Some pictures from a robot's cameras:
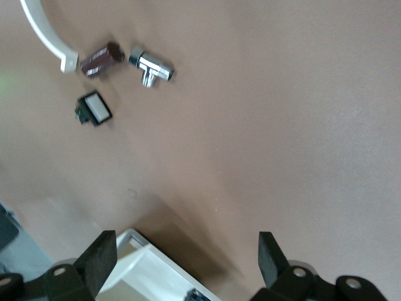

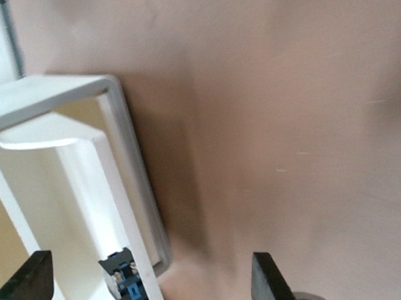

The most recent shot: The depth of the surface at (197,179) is 34.0cm.
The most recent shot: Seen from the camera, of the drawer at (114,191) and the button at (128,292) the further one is the button.
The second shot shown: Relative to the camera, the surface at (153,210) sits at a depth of 43.7cm.
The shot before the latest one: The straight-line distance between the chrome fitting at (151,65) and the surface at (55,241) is 67.1cm.
